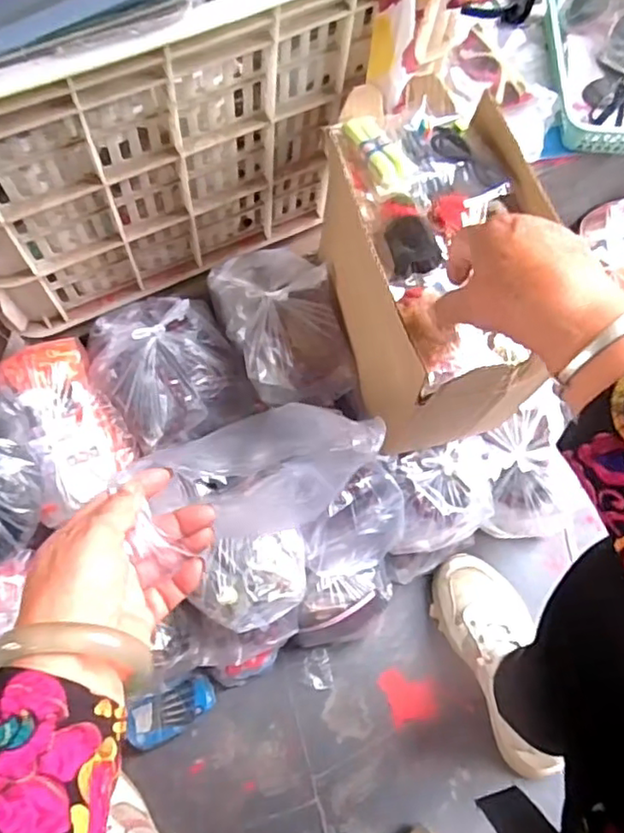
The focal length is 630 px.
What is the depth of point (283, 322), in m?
0.595
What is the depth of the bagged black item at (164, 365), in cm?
62.2
